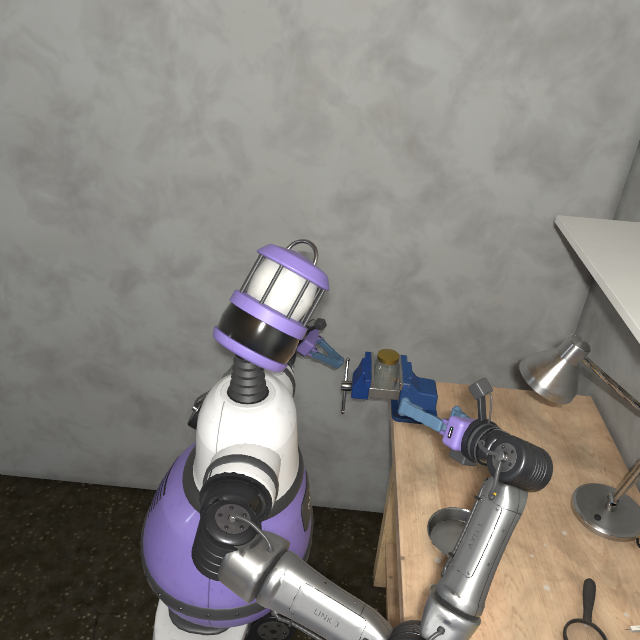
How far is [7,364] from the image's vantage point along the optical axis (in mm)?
2299

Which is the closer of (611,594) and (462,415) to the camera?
(462,415)

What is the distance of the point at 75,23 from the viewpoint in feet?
5.500

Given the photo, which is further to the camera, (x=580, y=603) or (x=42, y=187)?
(x=42, y=187)

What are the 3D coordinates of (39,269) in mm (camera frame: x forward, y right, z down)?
(2080, -952, -171)

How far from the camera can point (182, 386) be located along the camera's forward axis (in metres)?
2.297

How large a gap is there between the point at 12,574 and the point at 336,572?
117.4 cm

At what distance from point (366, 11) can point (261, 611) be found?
1463 mm

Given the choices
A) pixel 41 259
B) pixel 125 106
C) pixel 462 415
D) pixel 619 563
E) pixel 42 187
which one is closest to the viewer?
pixel 462 415

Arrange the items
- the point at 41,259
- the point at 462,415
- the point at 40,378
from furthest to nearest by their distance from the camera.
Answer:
1. the point at 40,378
2. the point at 41,259
3. the point at 462,415

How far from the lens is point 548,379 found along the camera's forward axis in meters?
1.306

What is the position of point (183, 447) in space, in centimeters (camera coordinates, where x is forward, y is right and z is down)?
(245.5, -54.7, 51.1)

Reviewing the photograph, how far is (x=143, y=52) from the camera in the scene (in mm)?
1703

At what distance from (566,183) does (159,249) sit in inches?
50.47

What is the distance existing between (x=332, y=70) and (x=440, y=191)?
472mm

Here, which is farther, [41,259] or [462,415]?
[41,259]

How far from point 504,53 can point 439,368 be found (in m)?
1.037

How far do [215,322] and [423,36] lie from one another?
111.9cm

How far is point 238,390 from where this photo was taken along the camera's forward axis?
3.648 feet

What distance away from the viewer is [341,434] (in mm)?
2365

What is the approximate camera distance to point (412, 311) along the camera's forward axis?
2.066 meters

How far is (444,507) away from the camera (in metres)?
1.464

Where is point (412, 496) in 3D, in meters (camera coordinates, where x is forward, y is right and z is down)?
(1.487, 0.224, 0.428)
